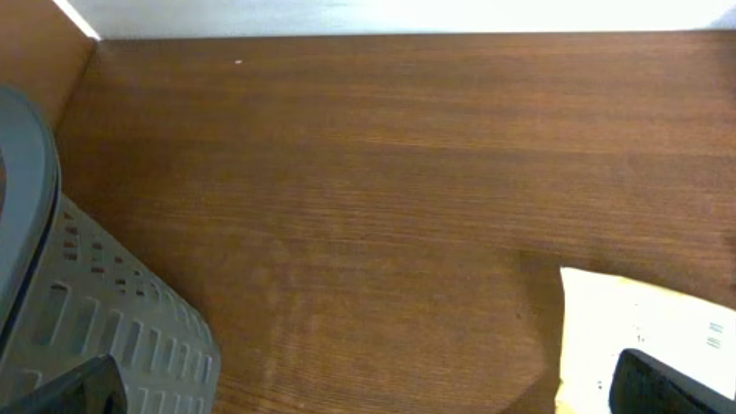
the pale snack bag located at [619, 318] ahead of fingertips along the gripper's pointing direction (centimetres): 21.0
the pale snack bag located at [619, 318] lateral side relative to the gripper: right
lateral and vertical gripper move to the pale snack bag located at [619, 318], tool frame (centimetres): 17.7 to the right / 15.4 down
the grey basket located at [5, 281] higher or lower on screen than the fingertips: higher
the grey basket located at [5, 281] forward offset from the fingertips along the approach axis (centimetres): 6.5
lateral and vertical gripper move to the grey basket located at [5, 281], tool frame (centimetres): 12.2 to the left / 2.3 down
